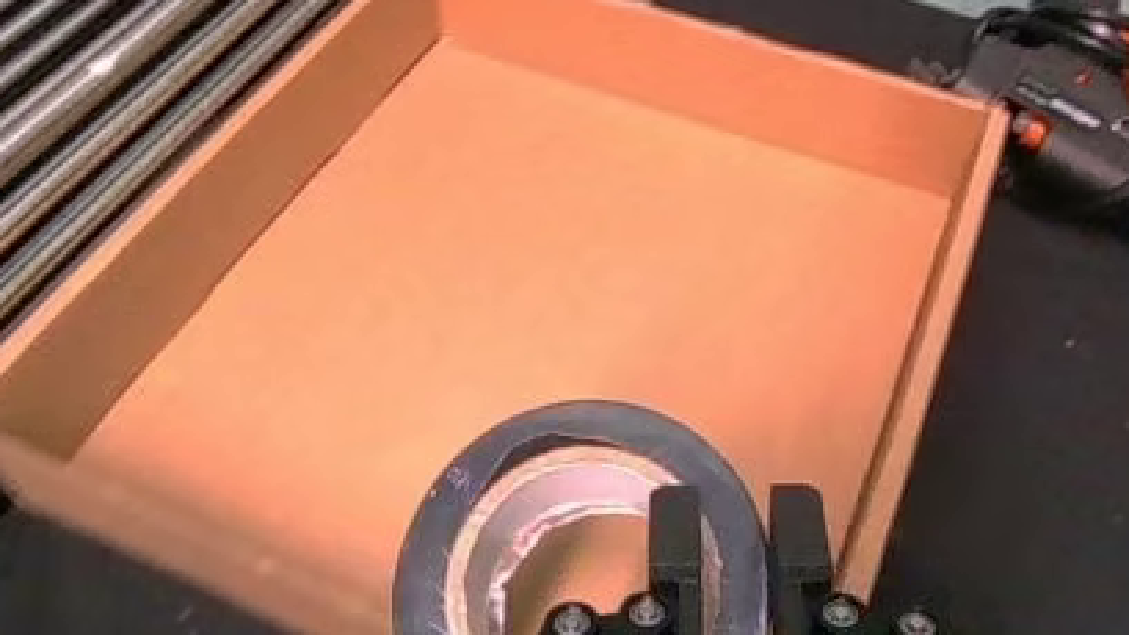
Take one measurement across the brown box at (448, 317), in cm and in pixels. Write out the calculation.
Real size: about 20.0 cm
Edge pixels: (127, 223), (911, 453)
Size in the image = sqrt((911 - 127)^2 + (453 - 223)^2) = 817 px
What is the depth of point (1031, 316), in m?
0.317
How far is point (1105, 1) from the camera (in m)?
0.337
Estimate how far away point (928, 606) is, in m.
0.256
